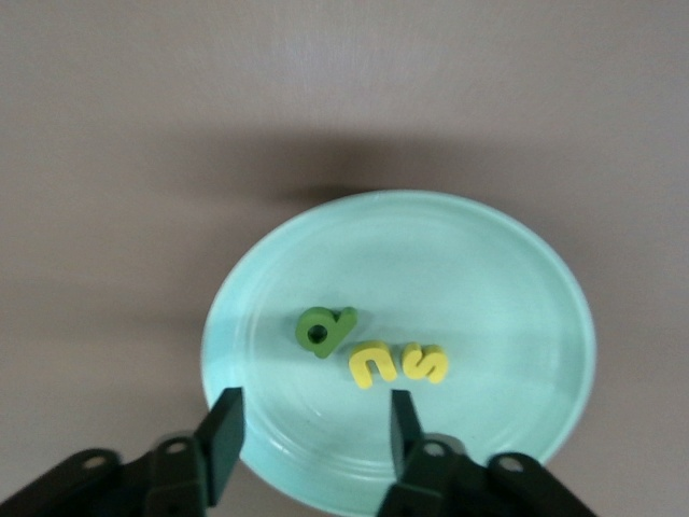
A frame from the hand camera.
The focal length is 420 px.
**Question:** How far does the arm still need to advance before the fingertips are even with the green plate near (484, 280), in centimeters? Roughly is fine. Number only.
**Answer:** 6

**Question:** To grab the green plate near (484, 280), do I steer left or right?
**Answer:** right

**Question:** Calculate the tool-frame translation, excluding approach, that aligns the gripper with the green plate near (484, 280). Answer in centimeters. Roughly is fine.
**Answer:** right 8 and up 4

